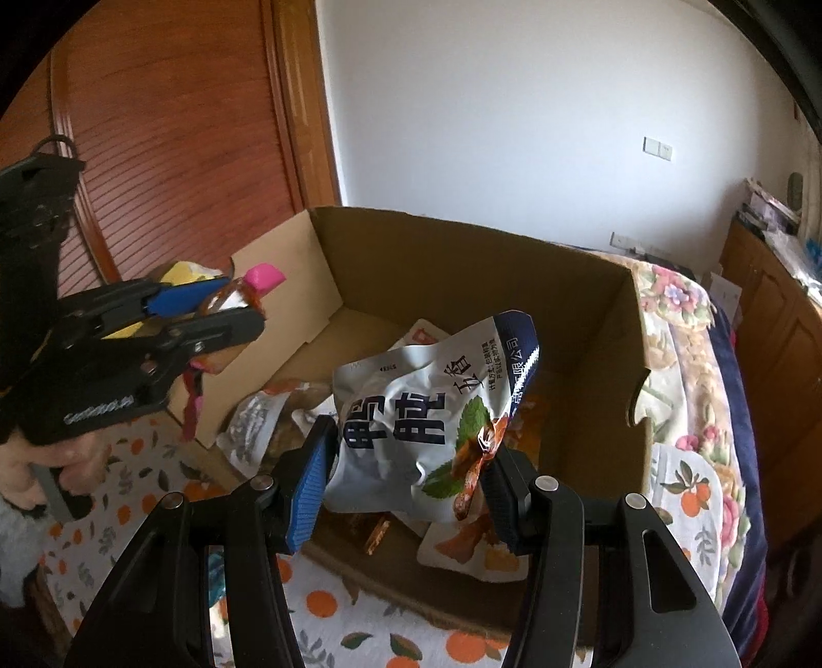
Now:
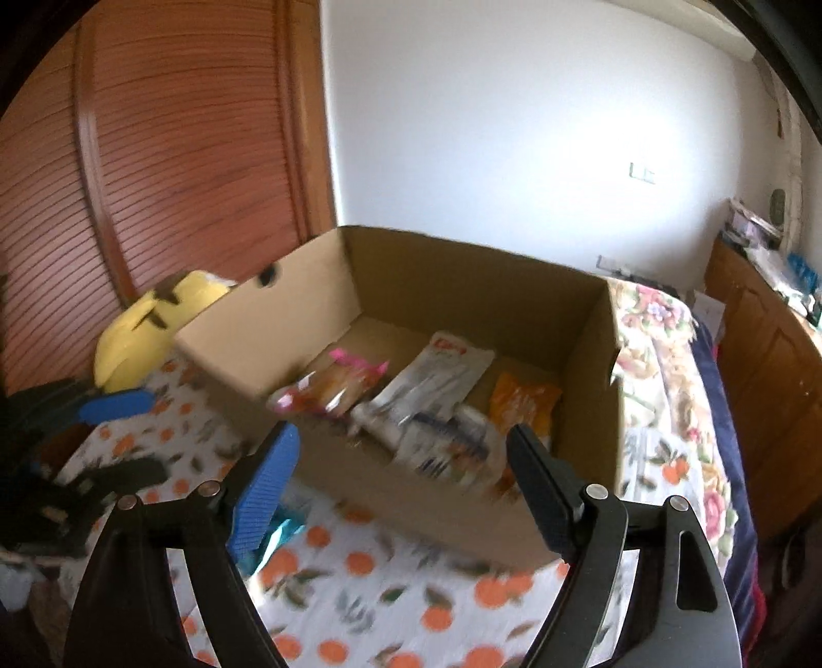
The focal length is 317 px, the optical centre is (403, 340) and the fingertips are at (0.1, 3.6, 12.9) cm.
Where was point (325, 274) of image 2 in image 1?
[295, 263]
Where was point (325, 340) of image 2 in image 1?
[299, 339]
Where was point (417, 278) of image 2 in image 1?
[399, 265]
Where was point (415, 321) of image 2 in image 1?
[402, 314]
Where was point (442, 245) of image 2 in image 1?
[426, 226]
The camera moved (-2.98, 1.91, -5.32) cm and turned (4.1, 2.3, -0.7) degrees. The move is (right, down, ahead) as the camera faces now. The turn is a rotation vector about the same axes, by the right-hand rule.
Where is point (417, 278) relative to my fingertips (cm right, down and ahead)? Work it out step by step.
Same point in image 1: (399, 265)
Lens distortion: small
Corrected for the turn = (399, 265) rotated by (-4.1, -2.3, 0.7) degrees = (387, 288)
Disparity in x = 387 - 417 = -30 px
Pixels from centre = 387 - 403 = -16 px
Depth = (focal length · move right - pixels from centre · move ahead) / disparity = (317 · (-2.98) - (-16) · (-5.32)) / (-30) = (-944.66 - 85.12) / (-30) = -1029.78 / (-30) = 34.3 cm
Right of the camera = (x - centre x) · depth / focal length = (417 - 403) · 34.3 / 317 = 1.5 cm
Down from the camera = (y - centre y) · depth / focal length = (278 - 340) · 34.3 / 317 = -6.7 cm
Offset = (right, down, depth) - fingertips = (1.5, -6.7, 34.3) - (0.1, 3.6, 12.9) = (1.4, -10.3, 21.4) cm
If I closed now, would that point be between the fingertips? no
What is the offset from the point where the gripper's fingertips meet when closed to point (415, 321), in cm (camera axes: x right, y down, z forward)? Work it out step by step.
Same point in image 1: (402, 314)
Lens distortion: small
Corrected for the turn = (402, 314) rotated by (-4.1, -2.3, 0.7) degrees = (389, 337)
Disparity in x = 389 - 415 = -26 px
Pixels from centre = 389 - 403 = -14 px
Depth = (focal length · move right - pixels from centre · move ahead) / disparity = (317 · (-2.98) - (-14) · (-5.32)) / (-26) = (-944.66 - 74.48) / (-26) = -1019.14 / (-26) = 39.2 cm
Right of the camera = (x - centre x) · depth / focal length = (415 - 403) · 39.2 / 317 = 1.5 cm
Down from the camera = (y - centre y) · depth / focal length = (321 - 340) · 39.2 / 317 = -2.3 cm
Offset = (right, down, depth) - fingertips = (1.5, -2.3, 39.2) - (0.1, 3.6, 12.9) = (1.4, -5.9, 26.3) cm
If I closed now, would that point be between the fingertips? no
